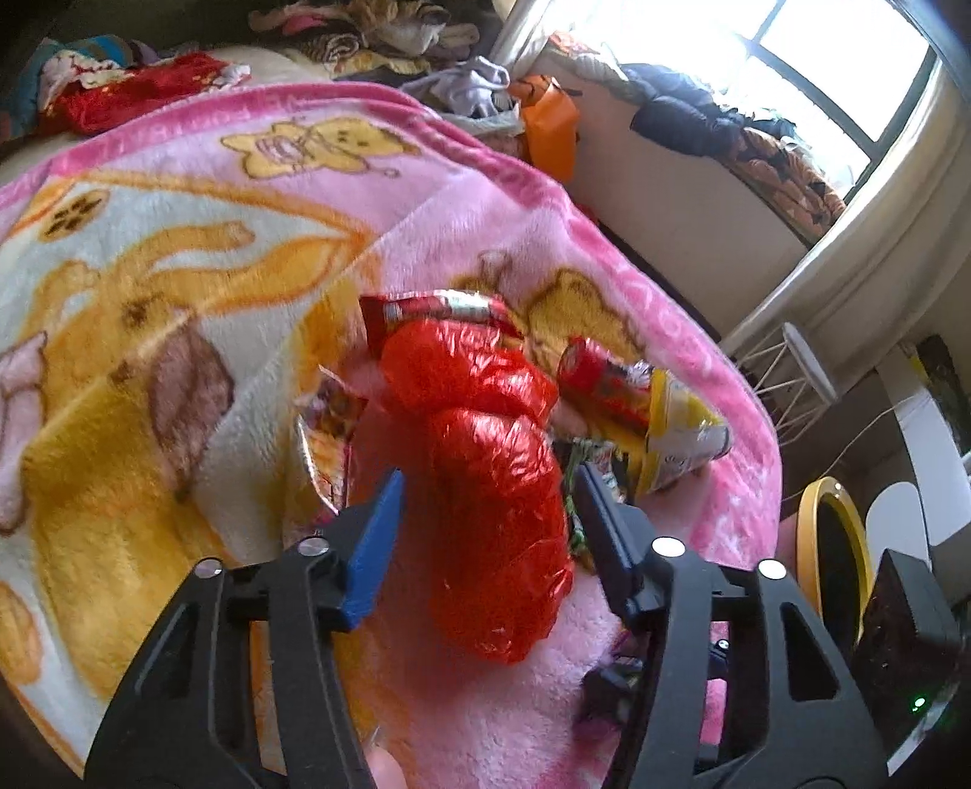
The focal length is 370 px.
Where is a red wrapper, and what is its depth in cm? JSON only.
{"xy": [592, 371], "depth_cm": 21.1}
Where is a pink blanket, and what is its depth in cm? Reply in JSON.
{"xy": [187, 261], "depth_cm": 17.0}
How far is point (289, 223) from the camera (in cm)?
21.9
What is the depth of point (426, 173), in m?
0.328
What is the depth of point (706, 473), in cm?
23.6
